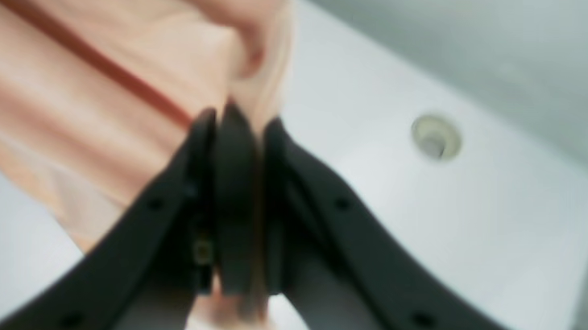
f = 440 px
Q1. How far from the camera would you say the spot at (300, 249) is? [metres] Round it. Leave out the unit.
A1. 0.09

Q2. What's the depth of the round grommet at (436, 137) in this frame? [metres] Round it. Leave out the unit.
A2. 0.58

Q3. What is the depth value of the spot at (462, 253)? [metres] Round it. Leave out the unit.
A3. 0.54

